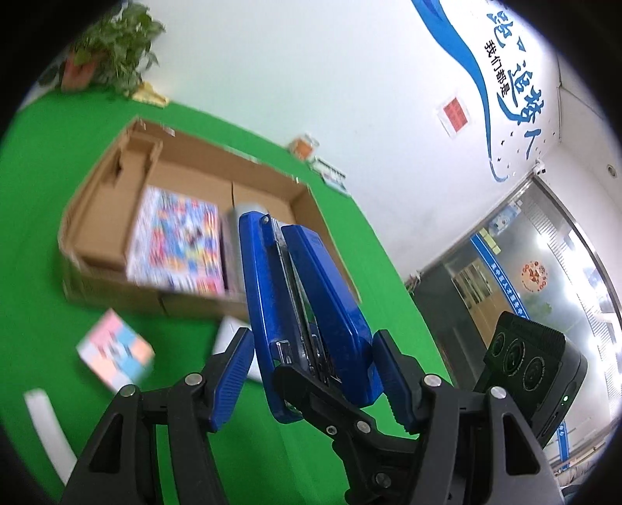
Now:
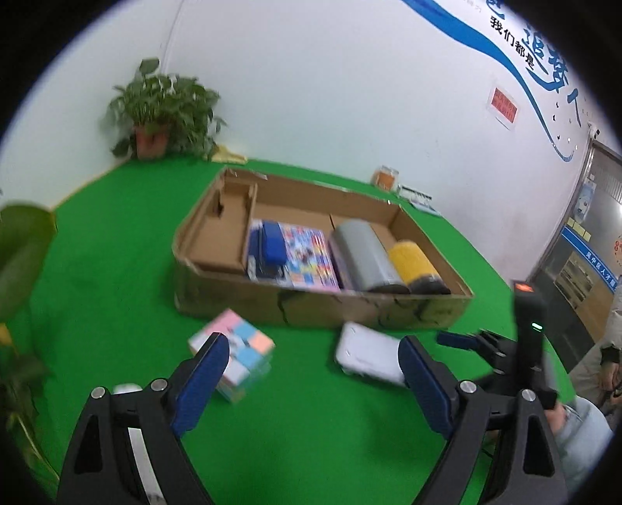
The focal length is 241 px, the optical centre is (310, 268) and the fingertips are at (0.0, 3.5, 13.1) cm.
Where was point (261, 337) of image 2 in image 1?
[141, 343]
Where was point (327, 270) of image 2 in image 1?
[213, 257]
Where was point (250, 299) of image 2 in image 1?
[131, 295]
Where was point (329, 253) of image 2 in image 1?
[219, 236]
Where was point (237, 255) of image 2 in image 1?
[122, 244]
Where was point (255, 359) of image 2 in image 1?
[136, 369]
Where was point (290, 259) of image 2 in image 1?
[178, 241]
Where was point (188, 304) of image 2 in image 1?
[76, 293]
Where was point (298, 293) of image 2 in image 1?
[177, 295]
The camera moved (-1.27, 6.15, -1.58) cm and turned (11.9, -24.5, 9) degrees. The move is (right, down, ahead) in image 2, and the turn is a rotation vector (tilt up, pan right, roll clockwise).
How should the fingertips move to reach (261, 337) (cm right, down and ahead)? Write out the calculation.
In image 1: (141, 343)
Lens distortion: too large to triangulate
Estimated depth ≈ 21.4 cm
Right of the camera ≈ -4.5 cm
Down from the camera ≈ 6.4 cm
From the fingertips = (right, down, depth) - fingertips = (-4.5, 6.4, 21.4) - (0.0, 3.5, 13.1) = (-4.5, 2.9, 8.3) cm
Between the fingers? no
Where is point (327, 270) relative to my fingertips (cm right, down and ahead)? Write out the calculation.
In image 1: (213, 257)
Lens distortion: small
With the camera's turn undone = (213, 257) rotated by (-11.9, 24.5, -9) degrees = (324, 314)
Disparity in y = 314 - 270 = 44 px
Pixels from centre = 314 - 268 = 46 px
Depth = (focal length × move down - pixels from centre × move ahead) / disparity = (241 × 6.15 - 46 × (-1.58)) / 44 = (1482.15 - (-72.68)) / 44 = 1554.83 / 44 = 35.3 cm
Right of the camera = (x - centre x) × depth / focal length = (327 - 310) × 35.3 / 241 = 2.5 cm
Down from the camera = (y - centre y) × depth / focal length = (270 - 268) × 35.3 / 241 = 0.3 cm
From the fingertips = (right, down, depth) - fingertips = (2.5, 0.3, 35.3) - (0.0, 3.5, 13.1) = (2.5, -3.2, 22.2) cm
Between the fingers? no
